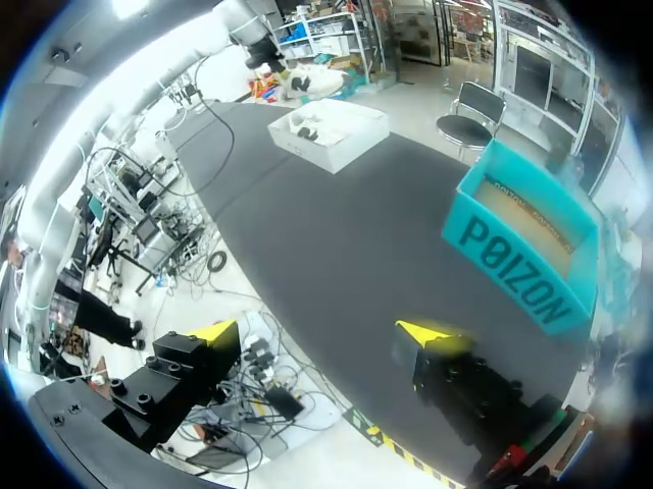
Prompt: Which is farther away in this picture, the spot at pixel (407, 412) or the spot at pixel (167, 270)?
Response: the spot at pixel (167, 270)

Prompt: Is the spot at pixel (251, 181) nearer the camera than the spot at pixel (190, 132), or is it the reverse?
Response: the spot at pixel (251, 181)

Prompt: Which one's nearer, the spot at pixel (346, 356) or the spot at pixel (439, 183)?
Response: the spot at pixel (346, 356)

Prompt: What's the depth to the spot at pixel (430, 248) (meters)?
Response: approximately 0.449 m

Prompt: how far away is the spot at pixel (346, 356) from the spot at pixel (407, 412)
In meters, please.
Response: approximately 0.175 m

Prompt: Could you tell me how far apart the spot at pixel (439, 183) and the spot at pixel (251, 181) really are (meters)?
Response: approximately 0.634 m

